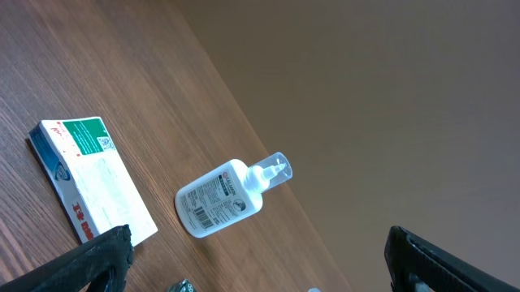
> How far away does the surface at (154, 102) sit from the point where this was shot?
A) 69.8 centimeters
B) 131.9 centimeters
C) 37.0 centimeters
C
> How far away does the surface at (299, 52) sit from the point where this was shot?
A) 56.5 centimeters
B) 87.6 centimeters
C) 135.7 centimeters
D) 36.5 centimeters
A
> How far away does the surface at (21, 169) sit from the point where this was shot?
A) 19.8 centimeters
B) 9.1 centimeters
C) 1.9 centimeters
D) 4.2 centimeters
A
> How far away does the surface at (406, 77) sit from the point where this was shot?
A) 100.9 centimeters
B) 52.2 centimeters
B
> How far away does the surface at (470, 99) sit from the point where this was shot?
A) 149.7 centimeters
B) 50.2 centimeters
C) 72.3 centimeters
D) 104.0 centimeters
B
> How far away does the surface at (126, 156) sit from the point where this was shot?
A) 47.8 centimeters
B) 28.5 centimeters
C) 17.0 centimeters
B
